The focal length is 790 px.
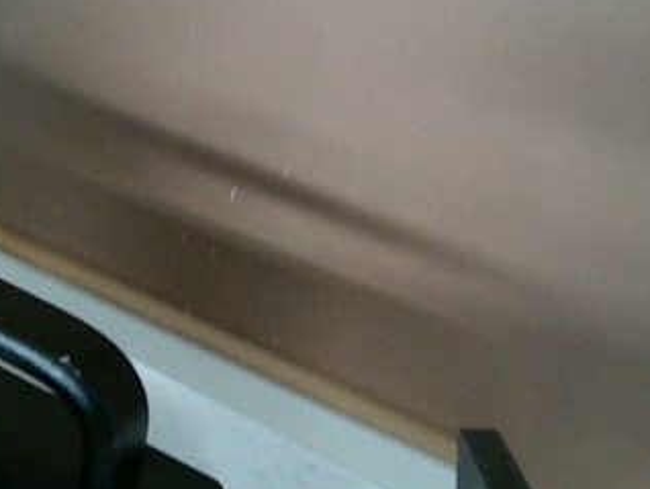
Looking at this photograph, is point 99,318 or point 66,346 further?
point 99,318

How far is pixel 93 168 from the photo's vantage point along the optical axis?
0.314 meters

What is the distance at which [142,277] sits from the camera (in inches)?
12.96

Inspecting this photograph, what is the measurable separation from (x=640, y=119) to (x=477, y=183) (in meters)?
0.053

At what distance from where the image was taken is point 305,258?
297mm

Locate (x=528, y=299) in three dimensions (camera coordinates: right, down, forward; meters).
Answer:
(0.068, 0.018, 0.273)

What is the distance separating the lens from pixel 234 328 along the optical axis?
0.324 meters

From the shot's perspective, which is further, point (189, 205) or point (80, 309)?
point (80, 309)

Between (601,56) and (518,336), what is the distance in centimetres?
10.1

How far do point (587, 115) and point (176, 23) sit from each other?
142mm

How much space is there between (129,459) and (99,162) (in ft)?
0.602

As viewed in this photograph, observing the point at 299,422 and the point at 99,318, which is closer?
the point at 299,422

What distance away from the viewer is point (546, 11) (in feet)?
0.757

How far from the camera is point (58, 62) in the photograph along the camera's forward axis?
298 millimetres

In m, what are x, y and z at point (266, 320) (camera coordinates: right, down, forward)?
(-0.023, 0.029, 0.315)

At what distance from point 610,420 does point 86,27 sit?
0.234 meters

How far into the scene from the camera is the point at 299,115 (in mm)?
273

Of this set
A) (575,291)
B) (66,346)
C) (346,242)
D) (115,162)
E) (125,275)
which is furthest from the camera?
(125,275)

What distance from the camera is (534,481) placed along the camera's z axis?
30.5 centimetres

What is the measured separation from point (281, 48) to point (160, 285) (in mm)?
118

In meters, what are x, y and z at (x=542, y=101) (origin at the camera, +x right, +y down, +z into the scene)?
(0.066, -0.044, 0.243)

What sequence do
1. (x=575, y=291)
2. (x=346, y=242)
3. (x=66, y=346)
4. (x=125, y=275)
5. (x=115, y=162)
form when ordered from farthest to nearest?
(x=125, y=275), (x=115, y=162), (x=346, y=242), (x=575, y=291), (x=66, y=346)

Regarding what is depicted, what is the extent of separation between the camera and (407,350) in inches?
11.76
